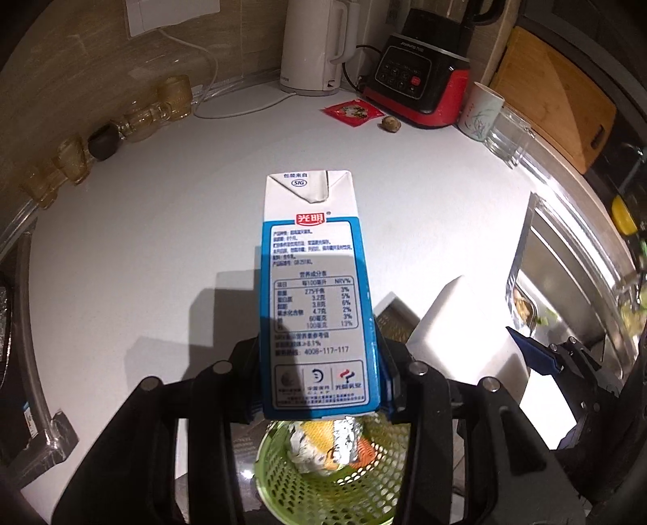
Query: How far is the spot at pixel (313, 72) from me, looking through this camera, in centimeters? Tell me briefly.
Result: Depth: 42.3 centimetres.
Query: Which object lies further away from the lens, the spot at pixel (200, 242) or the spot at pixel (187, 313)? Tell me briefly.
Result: Probably the spot at pixel (200, 242).
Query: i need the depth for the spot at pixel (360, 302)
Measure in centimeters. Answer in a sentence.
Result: Its depth is about 8.2 centimetres.
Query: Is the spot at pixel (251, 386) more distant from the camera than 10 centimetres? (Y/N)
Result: N
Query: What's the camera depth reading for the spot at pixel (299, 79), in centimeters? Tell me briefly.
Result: Estimated at 44.1 centimetres.
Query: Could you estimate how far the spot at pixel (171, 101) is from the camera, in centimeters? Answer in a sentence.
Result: The spot at pixel (171, 101) sits about 35.8 centimetres away.
